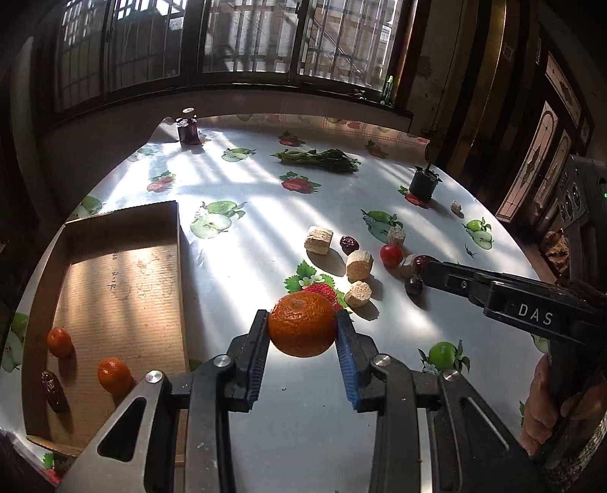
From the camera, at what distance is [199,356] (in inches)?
7.04

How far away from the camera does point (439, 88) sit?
1073 millimetres

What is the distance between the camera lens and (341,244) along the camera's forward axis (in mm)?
308

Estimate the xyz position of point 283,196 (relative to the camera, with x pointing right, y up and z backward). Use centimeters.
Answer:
(-3.4, 8.5, -38.8)

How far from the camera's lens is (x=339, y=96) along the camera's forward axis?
1.11 meters

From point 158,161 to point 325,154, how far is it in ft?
1.30

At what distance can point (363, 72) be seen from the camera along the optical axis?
113.3 cm

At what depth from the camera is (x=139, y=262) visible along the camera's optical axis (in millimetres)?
236

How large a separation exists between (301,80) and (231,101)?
16.40 inches

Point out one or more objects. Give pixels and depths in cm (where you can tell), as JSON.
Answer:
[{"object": "date", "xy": [54, 391]}, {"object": "brown cardboard tray", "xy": [114, 265], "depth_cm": 22.2}, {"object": "orange mandarin", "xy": [303, 324], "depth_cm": 10.3}]

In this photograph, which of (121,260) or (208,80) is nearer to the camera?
(121,260)

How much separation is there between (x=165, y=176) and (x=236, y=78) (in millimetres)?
1073

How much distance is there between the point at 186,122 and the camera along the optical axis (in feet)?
1.72

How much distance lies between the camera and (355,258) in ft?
0.87

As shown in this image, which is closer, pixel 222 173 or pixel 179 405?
pixel 179 405

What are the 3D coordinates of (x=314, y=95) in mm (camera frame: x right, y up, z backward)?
(61, 835, -1095)

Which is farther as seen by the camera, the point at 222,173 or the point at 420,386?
the point at 222,173
